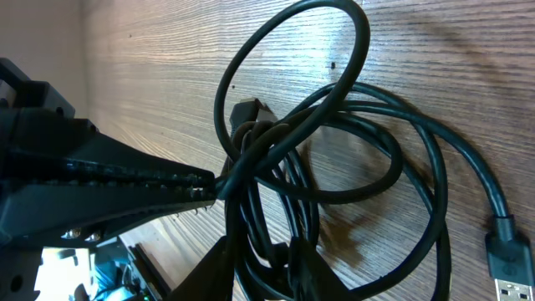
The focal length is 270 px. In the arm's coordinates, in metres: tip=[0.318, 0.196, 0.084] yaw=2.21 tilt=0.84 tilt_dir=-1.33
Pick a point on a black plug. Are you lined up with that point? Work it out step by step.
Black plug: at (510, 258)
Going straight down, the gripper lands at: (380, 193)
Error right in the picture ≈ 0.059 m
Error up in the picture ≈ -0.013 m
Picture right, in the arm's axes = (cos(yaw), sin(yaw)) = (cos(2.21), sin(2.21)) = (-0.597, 0.803)
Picture up, in the arm's axes = (-sin(yaw), cos(yaw)) = (-0.803, -0.597)
Move = error right · picture right + error up · picture up = 0.059 · (-0.597, 0.803) + (-0.013) · (-0.803, -0.597) = (-0.025, 0.055) m
Goal = tip + move = (0.318, 0.196) + (-0.025, 0.055) = (0.293, 0.251) m
Distance to move = √((-0.025)² + 0.055²) = 0.060 m
Lined up (within 0.02 m)? 0.060 ≥ 0.02, so no
